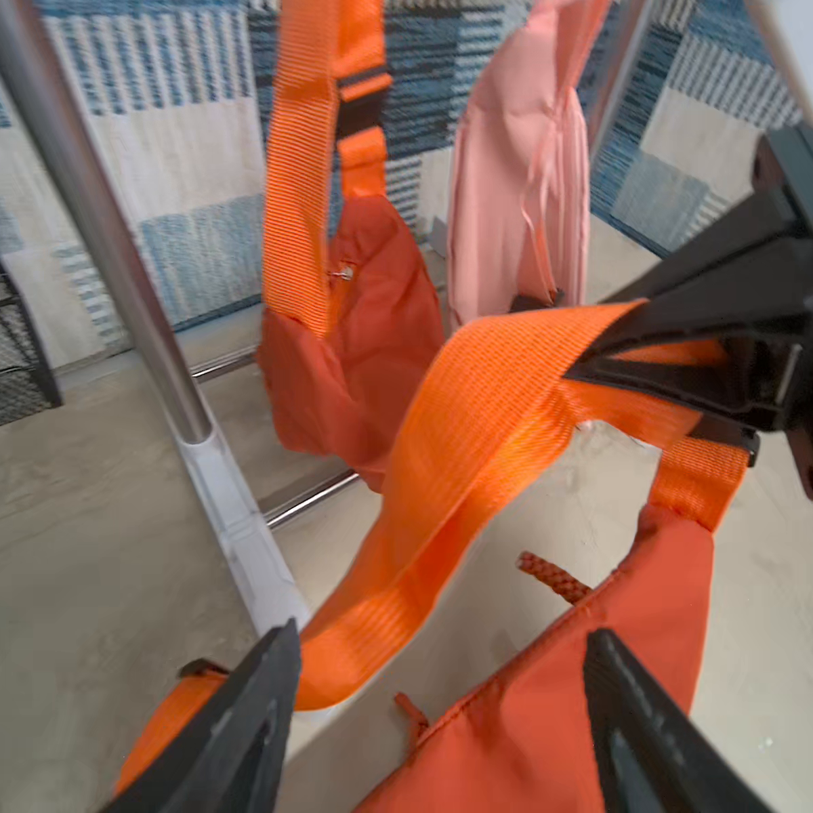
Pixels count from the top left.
Q1. how much do we translate the arm in the plane perpendicular to the gripper's axis to target the pink bag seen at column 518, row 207
A rough figure will do. Tell me briefly.
A1. Just 6 cm right and 5 cm up.

Q2. How far forward along the gripper's axis does the pink bag sit relative to the gripper's fingertips? A rough figure will do. Tell me briefly.
A2. Roughly 37 cm ahead of the tips.

